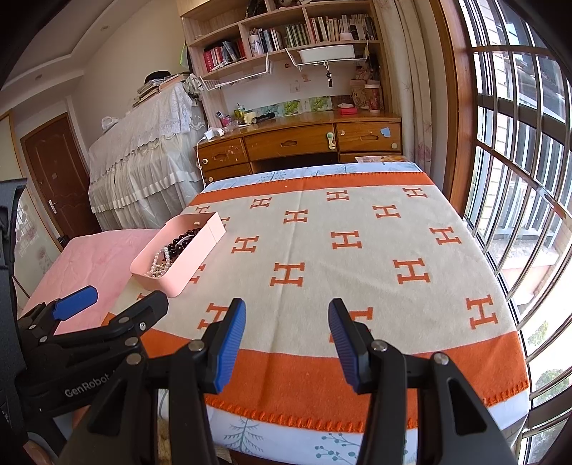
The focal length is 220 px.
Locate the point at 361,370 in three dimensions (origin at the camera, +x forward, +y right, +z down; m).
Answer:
(0.067, 0.027, 0.045)

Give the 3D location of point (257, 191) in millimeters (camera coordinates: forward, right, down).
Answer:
(549, -74, -141)

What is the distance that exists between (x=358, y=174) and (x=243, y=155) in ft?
2.709

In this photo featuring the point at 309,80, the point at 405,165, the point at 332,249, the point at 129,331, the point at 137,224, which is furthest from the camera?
the point at 137,224

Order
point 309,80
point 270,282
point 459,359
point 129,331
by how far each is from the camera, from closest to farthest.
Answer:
1. point 129,331
2. point 459,359
3. point 270,282
4. point 309,80

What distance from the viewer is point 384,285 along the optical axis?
0.257 metres

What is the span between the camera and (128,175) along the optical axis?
4.166 feet

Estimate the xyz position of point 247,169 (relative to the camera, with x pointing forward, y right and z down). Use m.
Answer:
(1.206, -0.226, -0.446)

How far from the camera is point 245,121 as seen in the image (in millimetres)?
1328

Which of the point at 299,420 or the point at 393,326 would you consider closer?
the point at 299,420

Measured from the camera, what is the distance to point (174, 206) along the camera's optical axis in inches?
53.89

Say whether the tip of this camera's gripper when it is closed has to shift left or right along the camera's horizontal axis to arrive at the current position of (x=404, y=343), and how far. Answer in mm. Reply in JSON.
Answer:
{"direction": "right", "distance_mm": 123}

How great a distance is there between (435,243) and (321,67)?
57.85 inches

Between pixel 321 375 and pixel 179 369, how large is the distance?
0.556 feet

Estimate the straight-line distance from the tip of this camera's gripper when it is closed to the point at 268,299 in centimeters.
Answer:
15.7

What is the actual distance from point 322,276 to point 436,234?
207 millimetres

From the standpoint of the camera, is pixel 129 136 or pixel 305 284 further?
pixel 129 136

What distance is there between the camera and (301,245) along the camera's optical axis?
0.349 m

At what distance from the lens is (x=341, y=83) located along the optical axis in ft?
3.796

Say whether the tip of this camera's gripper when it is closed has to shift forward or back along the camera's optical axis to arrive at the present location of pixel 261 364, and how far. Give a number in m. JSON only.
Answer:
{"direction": "forward", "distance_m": 0.082}

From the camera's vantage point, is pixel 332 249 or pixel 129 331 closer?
pixel 129 331

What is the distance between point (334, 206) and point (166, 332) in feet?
1.208

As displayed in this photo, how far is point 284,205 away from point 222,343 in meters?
0.402

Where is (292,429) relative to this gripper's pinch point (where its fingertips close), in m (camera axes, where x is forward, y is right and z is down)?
(0.021, 0.004, 0.131)

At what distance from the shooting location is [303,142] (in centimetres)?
103.0

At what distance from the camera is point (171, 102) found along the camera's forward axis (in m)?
1.067

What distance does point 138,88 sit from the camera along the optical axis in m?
1.141
